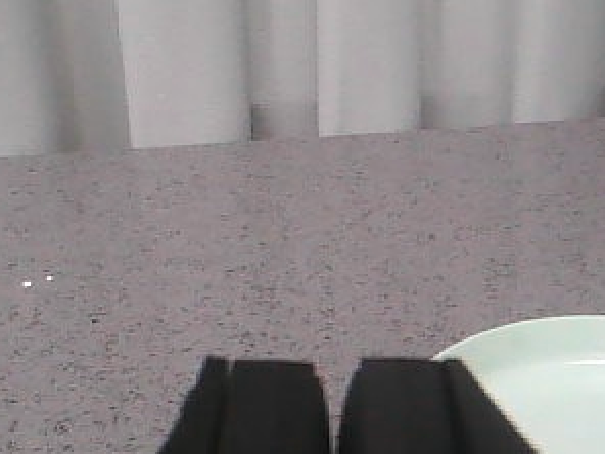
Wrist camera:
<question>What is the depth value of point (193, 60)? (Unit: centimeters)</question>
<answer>68.0 cm</answer>
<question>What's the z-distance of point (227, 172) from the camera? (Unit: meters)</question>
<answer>0.653 m</answer>
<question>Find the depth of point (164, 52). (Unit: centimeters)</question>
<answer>67.6 cm</answer>
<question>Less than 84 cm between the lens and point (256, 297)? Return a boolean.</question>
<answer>true</answer>
